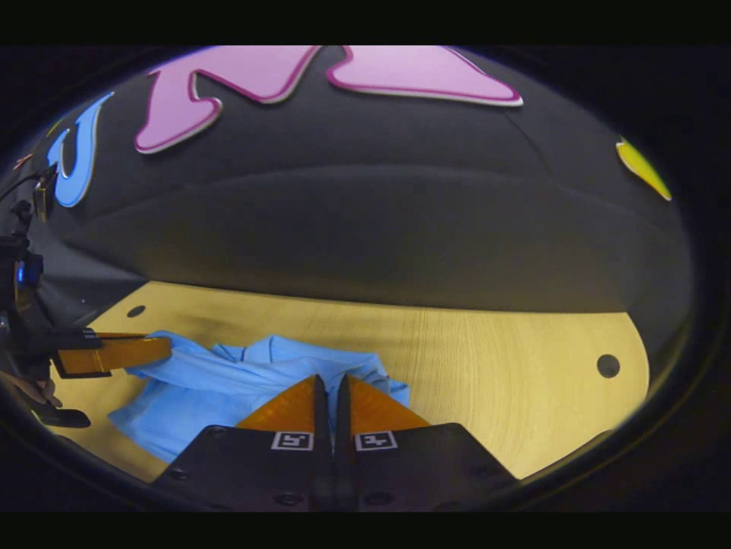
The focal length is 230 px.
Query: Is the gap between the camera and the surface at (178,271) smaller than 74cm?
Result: yes
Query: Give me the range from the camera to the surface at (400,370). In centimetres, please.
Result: 24.8cm
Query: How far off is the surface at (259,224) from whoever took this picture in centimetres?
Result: 24.7cm
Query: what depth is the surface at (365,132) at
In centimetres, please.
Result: 15.4cm
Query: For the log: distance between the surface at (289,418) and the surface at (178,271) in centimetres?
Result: 46.8cm
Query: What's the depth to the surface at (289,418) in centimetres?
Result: 7.9cm
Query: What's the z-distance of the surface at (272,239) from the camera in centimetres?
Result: 26.6cm
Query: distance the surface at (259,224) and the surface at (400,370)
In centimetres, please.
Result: 25.7cm
